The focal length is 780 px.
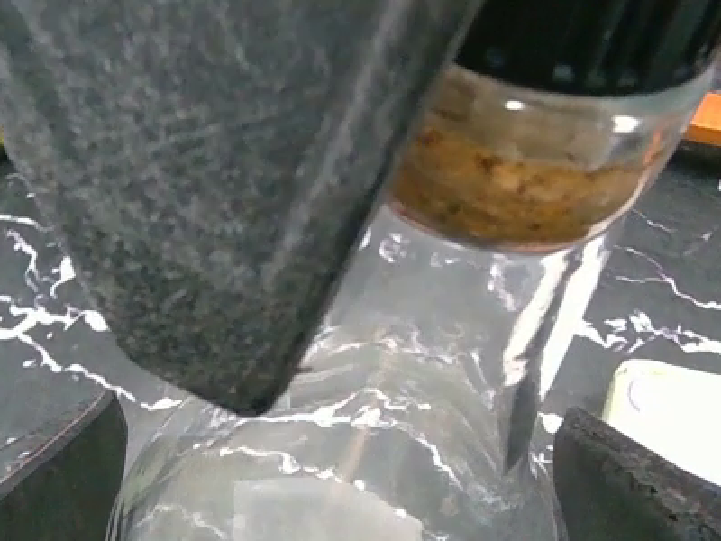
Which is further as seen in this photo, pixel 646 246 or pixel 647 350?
pixel 646 246

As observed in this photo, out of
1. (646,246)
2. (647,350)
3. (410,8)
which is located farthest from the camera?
(646,246)

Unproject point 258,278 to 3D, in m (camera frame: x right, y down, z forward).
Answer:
(-0.007, 0.001, 0.051)

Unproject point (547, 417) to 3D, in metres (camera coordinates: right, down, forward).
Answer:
(0.069, 0.055, 0.286)

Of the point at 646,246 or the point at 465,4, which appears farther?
the point at 646,246

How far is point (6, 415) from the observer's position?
32.0 cm

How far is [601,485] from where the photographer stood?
0.399ft

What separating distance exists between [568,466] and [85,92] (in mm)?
118

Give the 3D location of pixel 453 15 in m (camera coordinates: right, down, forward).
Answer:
(0.005, -0.013, 0.042)

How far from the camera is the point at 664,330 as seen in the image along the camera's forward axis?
0.974 feet

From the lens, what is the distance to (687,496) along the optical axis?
9.9 cm

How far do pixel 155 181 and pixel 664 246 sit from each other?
29.7 centimetres

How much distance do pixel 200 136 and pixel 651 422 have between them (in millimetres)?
230

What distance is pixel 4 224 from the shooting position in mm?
370

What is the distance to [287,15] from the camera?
0.141ft

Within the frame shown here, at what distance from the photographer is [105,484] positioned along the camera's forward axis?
132mm

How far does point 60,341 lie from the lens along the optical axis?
334 millimetres

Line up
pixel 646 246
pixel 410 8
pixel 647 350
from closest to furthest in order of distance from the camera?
pixel 410 8, pixel 647 350, pixel 646 246

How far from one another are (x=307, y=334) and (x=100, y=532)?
0.309 ft

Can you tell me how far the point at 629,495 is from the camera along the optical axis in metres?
0.110
